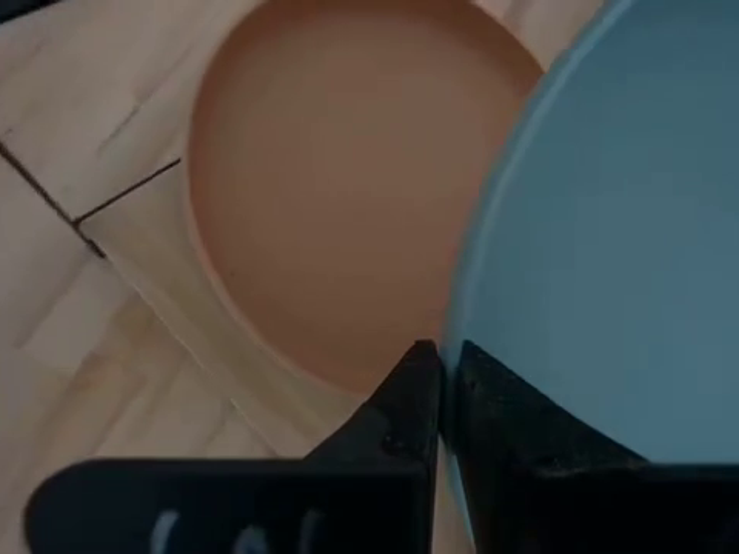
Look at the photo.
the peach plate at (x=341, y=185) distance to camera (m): 0.213
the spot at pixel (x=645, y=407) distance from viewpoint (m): 0.129
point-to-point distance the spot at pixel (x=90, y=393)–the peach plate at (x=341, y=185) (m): 0.136
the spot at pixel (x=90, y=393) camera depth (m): 0.215
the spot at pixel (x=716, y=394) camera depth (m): 0.134
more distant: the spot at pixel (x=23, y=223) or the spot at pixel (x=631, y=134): spot at pixel (x=23, y=223)
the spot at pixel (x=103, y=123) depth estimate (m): 0.229
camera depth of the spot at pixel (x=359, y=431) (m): 0.067
